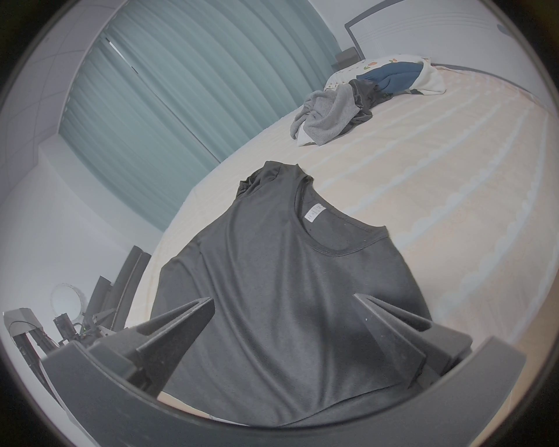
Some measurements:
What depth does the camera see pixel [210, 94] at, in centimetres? 107.2 centimetres
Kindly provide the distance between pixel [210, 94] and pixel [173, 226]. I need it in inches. 49.1 inches
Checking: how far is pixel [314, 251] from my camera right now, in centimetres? 18.3 centimetres
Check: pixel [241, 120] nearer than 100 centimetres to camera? Nope
